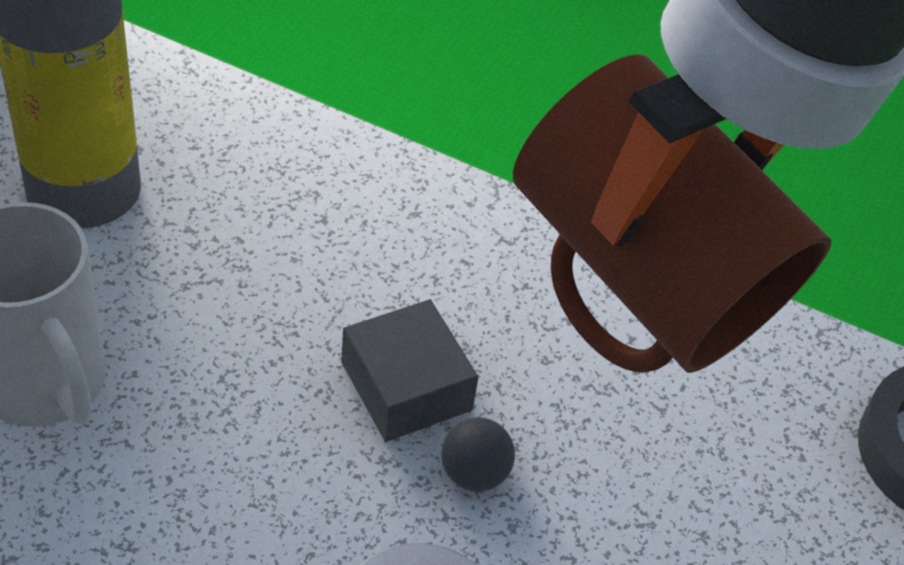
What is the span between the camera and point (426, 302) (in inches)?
34.74

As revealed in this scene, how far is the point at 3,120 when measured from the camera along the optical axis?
100.3 cm

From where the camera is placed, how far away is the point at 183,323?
90.1cm

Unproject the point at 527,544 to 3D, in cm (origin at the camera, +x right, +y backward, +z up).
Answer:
(4.3, -82.0, -15.0)

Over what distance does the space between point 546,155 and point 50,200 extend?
0.46 meters

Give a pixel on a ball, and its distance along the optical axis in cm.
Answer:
(478, 454), 81.0 cm

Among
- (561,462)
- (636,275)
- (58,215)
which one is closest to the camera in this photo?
(636,275)

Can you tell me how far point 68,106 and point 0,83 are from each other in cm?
19.1

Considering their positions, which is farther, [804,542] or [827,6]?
[804,542]

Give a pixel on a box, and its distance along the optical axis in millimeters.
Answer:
(408, 369), 848 millimeters

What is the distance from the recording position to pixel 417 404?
0.84 metres

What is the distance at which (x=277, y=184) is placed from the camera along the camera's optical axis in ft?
3.23

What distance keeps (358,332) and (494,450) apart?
0.12 meters

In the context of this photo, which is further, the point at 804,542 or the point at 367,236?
the point at 367,236

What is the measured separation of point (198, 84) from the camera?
3.425 ft

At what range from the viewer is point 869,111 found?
0.50m

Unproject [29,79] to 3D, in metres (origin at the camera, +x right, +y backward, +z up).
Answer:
(-0.249, -0.848, 0.120)

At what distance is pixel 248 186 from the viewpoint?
3.224 ft

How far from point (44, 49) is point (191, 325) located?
191 millimetres
